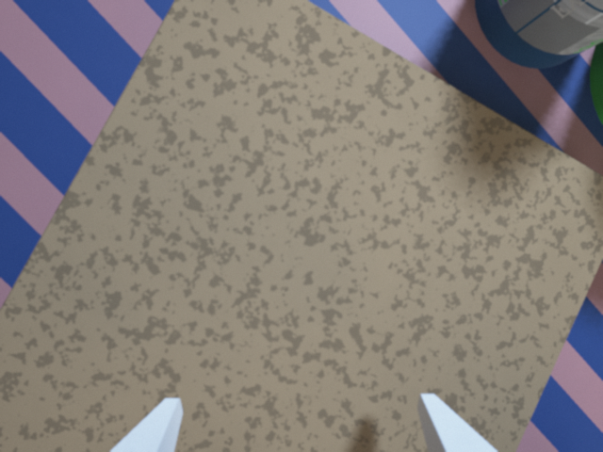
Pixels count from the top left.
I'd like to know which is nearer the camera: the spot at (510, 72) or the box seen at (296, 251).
box seen at (296, 251)
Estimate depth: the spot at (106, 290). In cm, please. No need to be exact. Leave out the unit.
13
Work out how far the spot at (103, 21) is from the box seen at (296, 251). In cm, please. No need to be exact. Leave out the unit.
13
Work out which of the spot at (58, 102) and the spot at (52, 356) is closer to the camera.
spot at (52, 356)
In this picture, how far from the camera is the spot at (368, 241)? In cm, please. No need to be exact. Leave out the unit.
14
